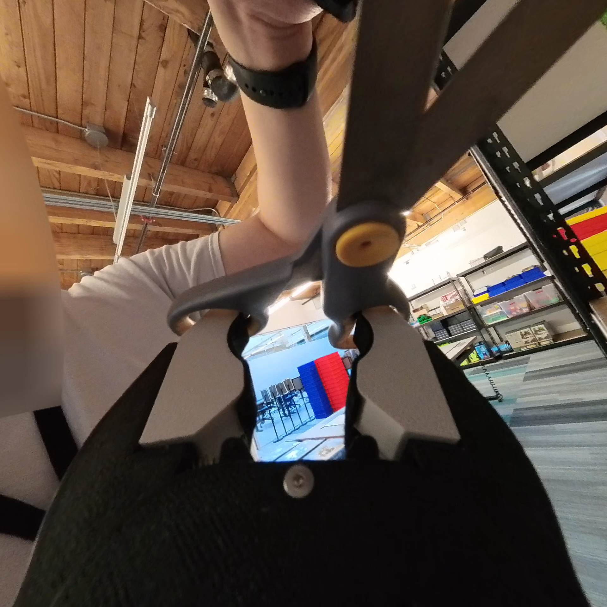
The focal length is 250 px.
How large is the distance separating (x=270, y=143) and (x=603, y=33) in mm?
1126

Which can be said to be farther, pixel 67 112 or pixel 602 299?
pixel 67 112

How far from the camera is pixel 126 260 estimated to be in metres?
0.335

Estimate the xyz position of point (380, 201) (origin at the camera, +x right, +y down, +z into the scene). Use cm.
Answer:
(2.0, -2.7, 6.8)

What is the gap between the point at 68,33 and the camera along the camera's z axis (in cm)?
146.4

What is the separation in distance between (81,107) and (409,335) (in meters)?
2.722

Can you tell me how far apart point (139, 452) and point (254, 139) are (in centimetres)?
26.3

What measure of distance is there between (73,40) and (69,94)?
1.114ft

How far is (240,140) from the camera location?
2485mm

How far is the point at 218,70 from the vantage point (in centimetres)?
151.1

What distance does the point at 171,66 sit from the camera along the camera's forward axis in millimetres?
1775

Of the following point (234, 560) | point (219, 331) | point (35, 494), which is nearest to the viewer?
point (234, 560)

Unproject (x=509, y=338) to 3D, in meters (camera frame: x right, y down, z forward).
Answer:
(3.766, 0.644, 4.656)

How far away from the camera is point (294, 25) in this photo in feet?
0.536

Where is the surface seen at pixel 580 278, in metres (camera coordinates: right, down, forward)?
(0.407, -0.036, 0.375)

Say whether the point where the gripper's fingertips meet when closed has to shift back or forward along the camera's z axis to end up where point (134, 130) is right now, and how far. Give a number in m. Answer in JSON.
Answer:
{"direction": "forward", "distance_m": 1.903}

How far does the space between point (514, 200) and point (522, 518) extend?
0.483 metres

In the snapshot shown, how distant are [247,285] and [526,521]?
0.091 metres

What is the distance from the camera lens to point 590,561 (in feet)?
3.731

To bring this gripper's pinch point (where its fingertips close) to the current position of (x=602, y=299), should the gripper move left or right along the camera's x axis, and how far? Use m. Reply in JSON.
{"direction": "right", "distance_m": 0.405}

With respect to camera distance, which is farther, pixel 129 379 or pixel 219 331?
pixel 129 379

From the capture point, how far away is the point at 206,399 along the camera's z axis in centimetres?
7.1

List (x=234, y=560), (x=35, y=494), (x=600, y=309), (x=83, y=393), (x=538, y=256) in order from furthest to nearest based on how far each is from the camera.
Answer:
(x=538, y=256) → (x=600, y=309) → (x=83, y=393) → (x=35, y=494) → (x=234, y=560)

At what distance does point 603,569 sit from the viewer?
108.8 centimetres

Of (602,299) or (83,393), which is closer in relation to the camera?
(83,393)

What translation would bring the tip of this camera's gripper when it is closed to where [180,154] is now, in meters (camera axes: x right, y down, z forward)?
(-1.154, -1.385, 2.236)

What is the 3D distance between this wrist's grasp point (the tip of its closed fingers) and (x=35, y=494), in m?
0.254
